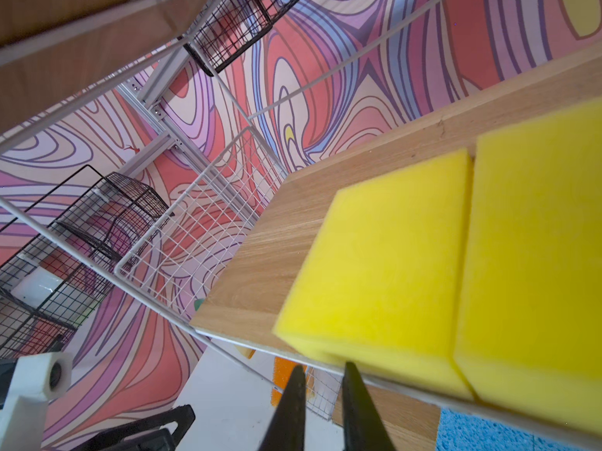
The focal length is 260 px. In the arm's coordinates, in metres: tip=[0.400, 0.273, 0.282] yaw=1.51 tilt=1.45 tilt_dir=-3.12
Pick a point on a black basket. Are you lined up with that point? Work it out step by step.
Black basket: at (242, 17)
Where the gripper would land if lowered vertically: (316, 377)
Error right in the picture ~ -0.024 m
Error up in the picture ~ 0.422 m
Picture right, in the arm's axes = (cos(yaw), sin(yaw)) = (cos(1.51), sin(1.51)) = (0.061, 0.998)
Picture up, in the arm's axes = (-sin(yaw), cos(yaw)) = (-0.998, 0.061)
Move = error right * picture right + error up * picture up = -0.024 * (0.061, 0.998) + 0.422 * (-0.998, 0.061) = (-0.423, 0.002) m
Goal = tip + move = (0.400, 0.273) + (-0.423, 0.002) = (-0.023, 0.275) m
Length of the move = sqrt((-0.423)**2 + 0.002**2) = 0.423 m
Lined up (within 0.02 m)? 0.423 >= 0.02, so no
